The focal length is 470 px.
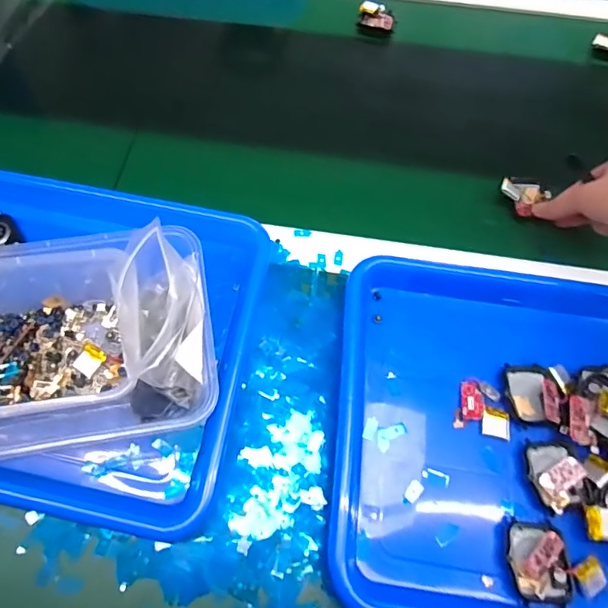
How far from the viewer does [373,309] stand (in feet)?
1.287

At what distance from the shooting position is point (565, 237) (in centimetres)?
46.5

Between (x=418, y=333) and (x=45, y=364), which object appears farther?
(x=418, y=333)

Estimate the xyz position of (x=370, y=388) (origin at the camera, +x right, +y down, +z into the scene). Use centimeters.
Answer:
(4.7, 6.3, 36.7)

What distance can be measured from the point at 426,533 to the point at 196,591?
0.509 ft

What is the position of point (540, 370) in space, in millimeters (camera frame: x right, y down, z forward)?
(178, 49, 385)

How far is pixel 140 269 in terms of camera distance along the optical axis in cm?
33.3

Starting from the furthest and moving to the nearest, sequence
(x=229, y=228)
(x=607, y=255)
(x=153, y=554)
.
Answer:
1. (x=607, y=255)
2. (x=229, y=228)
3. (x=153, y=554)

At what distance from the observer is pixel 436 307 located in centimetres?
41.2

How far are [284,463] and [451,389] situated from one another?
138 mm

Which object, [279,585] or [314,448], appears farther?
[314,448]

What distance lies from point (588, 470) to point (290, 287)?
0.821ft

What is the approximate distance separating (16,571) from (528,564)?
0.329 metres

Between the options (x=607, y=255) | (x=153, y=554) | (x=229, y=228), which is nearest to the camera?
(x=153, y=554)

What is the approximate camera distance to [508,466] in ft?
1.162

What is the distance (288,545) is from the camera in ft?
1.073

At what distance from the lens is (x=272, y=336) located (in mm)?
383

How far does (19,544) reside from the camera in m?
0.307

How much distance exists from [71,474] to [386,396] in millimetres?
230

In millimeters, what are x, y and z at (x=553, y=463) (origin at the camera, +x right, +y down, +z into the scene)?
(170, 109, 355)

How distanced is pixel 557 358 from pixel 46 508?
1.280 feet

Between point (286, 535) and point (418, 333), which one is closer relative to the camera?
point (286, 535)

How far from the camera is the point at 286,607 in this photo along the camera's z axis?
0.313m
